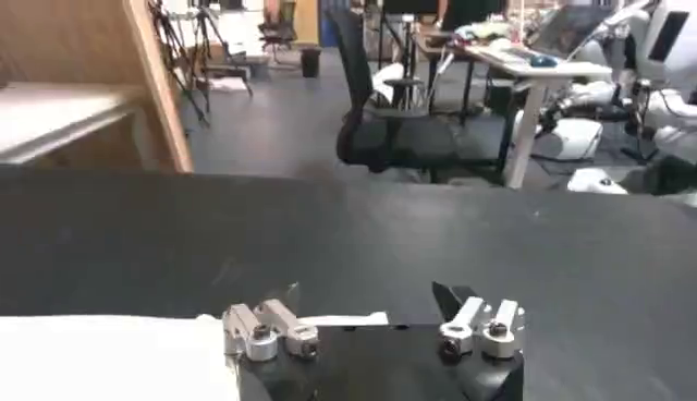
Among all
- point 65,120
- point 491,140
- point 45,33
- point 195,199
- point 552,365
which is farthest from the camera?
point 491,140

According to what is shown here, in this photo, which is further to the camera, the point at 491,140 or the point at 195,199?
the point at 491,140

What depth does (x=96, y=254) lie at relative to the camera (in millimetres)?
399

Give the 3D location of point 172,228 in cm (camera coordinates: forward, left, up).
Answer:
(44.4, 22.4, -2.9)

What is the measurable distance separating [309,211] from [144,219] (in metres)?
0.22

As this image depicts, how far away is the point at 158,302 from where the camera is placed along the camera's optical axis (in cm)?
33.8

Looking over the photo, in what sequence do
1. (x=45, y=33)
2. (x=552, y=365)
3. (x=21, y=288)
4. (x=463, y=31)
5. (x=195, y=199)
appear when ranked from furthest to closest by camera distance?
1. (x=463, y=31)
2. (x=45, y=33)
3. (x=195, y=199)
4. (x=21, y=288)
5. (x=552, y=365)

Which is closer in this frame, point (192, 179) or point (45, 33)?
point (192, 179)

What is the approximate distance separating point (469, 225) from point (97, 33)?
1389mm

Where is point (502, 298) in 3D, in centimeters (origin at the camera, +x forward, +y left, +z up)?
(34.2, -14.7, -8.9)

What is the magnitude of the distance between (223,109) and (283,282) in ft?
12.32

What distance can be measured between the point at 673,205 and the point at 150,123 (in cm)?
134.0

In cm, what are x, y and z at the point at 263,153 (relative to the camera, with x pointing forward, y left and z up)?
(278.8, 69.1, 41.0)

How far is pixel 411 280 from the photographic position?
36.3 cm

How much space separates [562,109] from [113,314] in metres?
1.87

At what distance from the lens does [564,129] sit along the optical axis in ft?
7.74

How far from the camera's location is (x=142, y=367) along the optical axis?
0.881ft

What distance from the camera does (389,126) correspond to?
148.6 centimetres

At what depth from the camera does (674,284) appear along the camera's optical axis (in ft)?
1.17

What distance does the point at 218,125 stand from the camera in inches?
129.60

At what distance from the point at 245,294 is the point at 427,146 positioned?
1.36 metres

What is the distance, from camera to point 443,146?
5.249 ft

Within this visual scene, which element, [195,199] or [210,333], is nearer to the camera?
[210,333]
